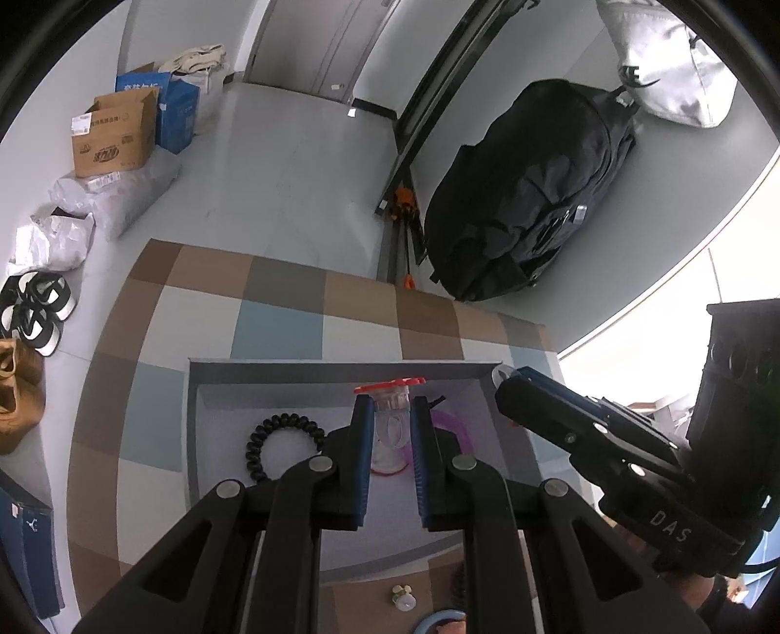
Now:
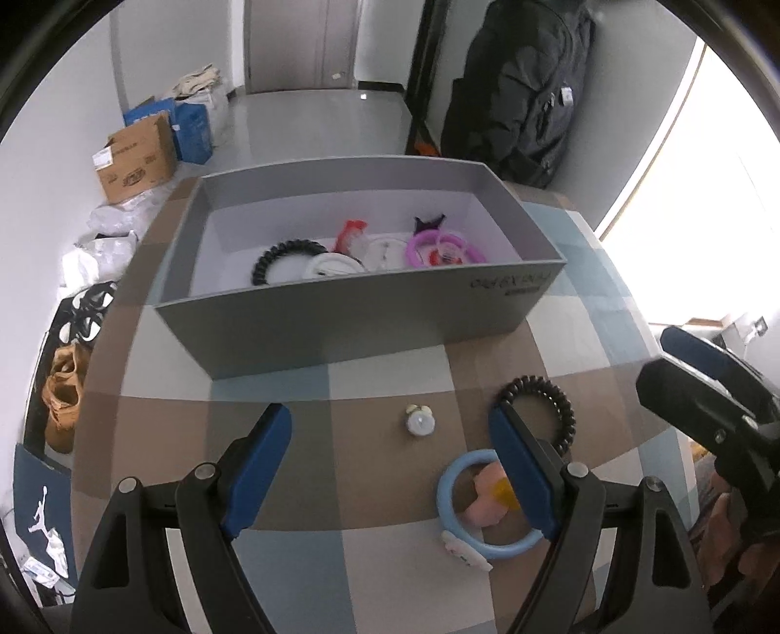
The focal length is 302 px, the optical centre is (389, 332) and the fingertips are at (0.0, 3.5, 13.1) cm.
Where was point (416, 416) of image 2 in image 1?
[403, 600]
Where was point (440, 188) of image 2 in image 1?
[448, 378]
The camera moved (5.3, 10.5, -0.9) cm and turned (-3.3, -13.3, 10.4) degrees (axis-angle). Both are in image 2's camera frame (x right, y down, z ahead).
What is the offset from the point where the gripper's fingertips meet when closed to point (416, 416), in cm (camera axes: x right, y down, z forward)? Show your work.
In image 1: (403, 600)
Lens distortion: too large to triangulate
Depth ≈ 13.4 cm
Right of the camera = (x - centre x) × depth / focal length = (416 - 389) × 13.4 / 302 = 1.2 cm
Down from the camera = (y - centre y) × depth / focal length = (416 - 332) × 13.4 / 302 = 3.7 cm
Offset = (right, down, depth) - fingertips = (1.2, 3.7, 13.4) - (0.0, 3.5, 13.1) = (1.2, 0.2, 0.3) cm
Is that point where the fingertips would close? yes
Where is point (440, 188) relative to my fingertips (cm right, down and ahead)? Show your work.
In image 1: (448, 378)
Lens distortion: too large to triangulate
Depth ≈ 18.6 cm
Right of the camera ≈ 3.5 cm
Down from the camera ≈ -9.8 cm
Offset = (right, down, depth) - fingertips = (3.5, -9.8, 18.6) - (0.0, 3.5, 13.1) = (3.5, -13.3, 5.5) cm
Is that point where the fingertips would close? no
